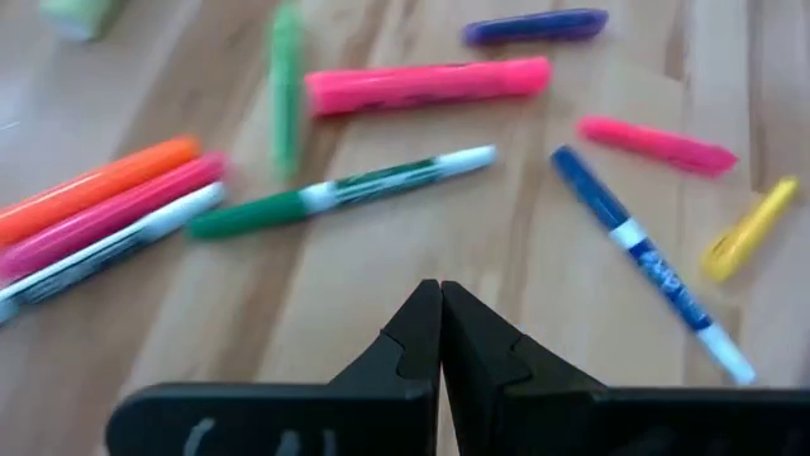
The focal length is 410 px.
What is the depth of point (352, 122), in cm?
19.5
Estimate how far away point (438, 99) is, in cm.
19.9
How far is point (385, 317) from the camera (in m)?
0.172
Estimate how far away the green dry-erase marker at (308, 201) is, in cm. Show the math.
Physical size ~ 13.8 cm
Edge pixels: (190, 232), (495, 153)
Size in the image = sqrt((495 - 190)**2 + (232 - 153)**2) = 315 px
Distance = focal length * physical size / size in the image = 410 * 13.8 / 315 = 18.0 cm
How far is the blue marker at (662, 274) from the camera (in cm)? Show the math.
Physical size ~ 13.9 cm
Edge pixels: (556, 150), (753, 380)
Size in the image = sqrt((753 - 556)**2 + (380 - 150)**2) = 303 px
Distance = focal length * physical size / size in the image = 410 * 13.9 / 303 = 18.8 cm
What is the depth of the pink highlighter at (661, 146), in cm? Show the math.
Physical size ~ 8.8 cm
Edge pixels: (579, 124), (733, 166)
Size in the image = sqrt((733 - 579)**2 + (166 - 124)**2) = 160 px
Distance = focal length * physical size / size in the image = 410 * 8.8 / 160 = 22.6 cm
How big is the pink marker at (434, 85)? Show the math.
Physical size ~ 12.1 cm
Edge pixels: (307, 94), (550, 78)
Size in the image = sqrt((550 - 307)**2 + (94 - 78)**2) = 244 px
